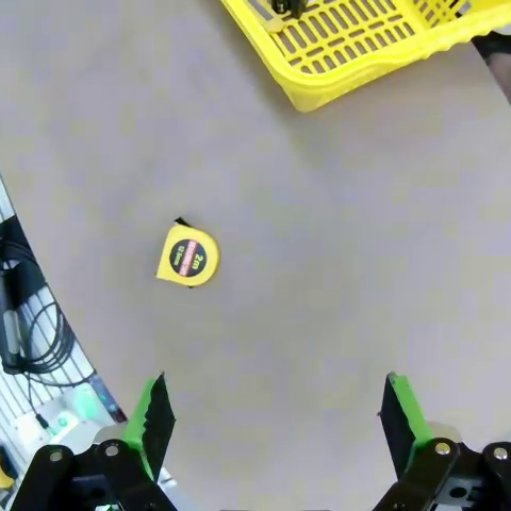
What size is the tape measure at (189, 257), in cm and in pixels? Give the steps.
Actual size ≈ 5.8 cm
Opposite edges: (182, 284), (197, 230)
Apparent size = √((197 - 182)² + (284 - 230)²) = 56 px
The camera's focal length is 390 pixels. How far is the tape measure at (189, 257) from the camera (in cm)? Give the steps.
Distance = focal length · actual size / apparent size = 390 · 5.8 / 56 = 40.4 cm
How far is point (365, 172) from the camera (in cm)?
39.5
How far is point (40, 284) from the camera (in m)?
0.551
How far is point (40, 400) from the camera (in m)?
0.577
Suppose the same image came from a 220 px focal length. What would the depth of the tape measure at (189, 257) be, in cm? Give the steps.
Distance = focal length · actual size / apparent size = 220 · 5.8 / 56 = 22.8 cm
